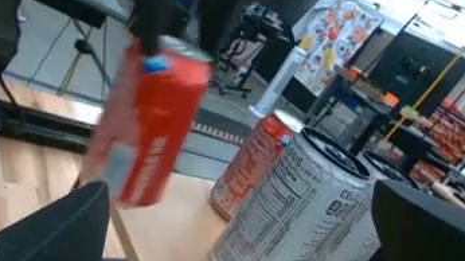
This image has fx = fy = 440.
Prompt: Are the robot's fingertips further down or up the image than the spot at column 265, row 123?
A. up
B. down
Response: B. down

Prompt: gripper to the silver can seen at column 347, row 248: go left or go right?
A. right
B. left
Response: A. right

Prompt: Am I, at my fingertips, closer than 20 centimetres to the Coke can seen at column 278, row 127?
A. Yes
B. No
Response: B. No

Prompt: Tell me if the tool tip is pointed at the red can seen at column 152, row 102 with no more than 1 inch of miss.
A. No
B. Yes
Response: A. No

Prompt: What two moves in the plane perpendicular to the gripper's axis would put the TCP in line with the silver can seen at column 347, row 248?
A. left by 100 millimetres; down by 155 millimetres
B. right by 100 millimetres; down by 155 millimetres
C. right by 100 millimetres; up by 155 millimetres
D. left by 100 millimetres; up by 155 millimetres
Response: B. right by 100 millimetres; down by 155 millimetres

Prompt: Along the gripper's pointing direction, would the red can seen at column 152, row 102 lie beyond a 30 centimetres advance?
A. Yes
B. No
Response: B. No

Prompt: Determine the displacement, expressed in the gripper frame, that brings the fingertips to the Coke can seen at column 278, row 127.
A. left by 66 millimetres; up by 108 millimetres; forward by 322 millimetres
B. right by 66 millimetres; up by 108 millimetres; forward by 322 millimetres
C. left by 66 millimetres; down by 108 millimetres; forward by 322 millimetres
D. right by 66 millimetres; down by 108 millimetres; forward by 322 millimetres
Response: D. right by 66 millimetres; down by 108 millimetres; forward by 322 millimetres

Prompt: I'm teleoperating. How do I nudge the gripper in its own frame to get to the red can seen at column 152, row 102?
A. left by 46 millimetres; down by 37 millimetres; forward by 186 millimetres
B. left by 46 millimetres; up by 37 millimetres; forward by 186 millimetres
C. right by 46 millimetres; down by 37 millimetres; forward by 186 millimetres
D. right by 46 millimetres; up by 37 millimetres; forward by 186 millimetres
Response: A. left by 46 millimetres; down by 37 millimetres; forward by 186 millimetres

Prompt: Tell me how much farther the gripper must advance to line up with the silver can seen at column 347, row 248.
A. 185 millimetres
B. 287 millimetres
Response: A. 185 millimetres

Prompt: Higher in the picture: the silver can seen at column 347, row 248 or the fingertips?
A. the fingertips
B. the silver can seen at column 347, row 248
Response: A. the fingertips

